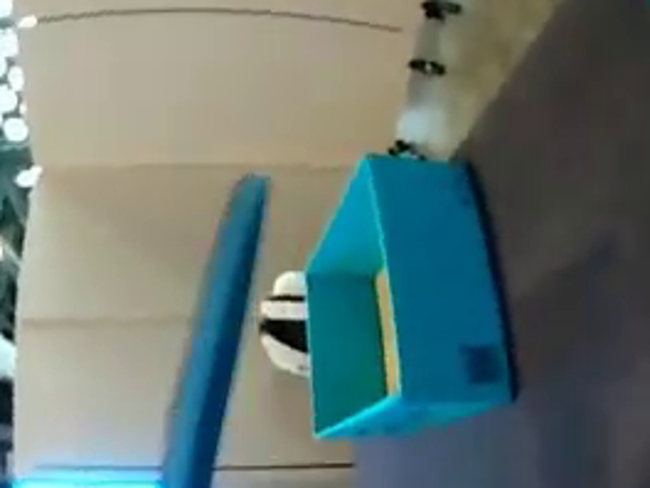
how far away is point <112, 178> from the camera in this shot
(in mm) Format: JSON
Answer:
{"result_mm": 2334}
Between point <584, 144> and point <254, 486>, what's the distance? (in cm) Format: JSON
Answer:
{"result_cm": 194.6}
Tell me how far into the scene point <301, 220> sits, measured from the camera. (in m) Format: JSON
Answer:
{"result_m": 2.484}
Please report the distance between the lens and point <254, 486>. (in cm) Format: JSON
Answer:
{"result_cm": 196.2}
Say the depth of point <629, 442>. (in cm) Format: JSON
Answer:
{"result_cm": 35.6}
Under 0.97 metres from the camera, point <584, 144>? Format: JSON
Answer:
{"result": true}
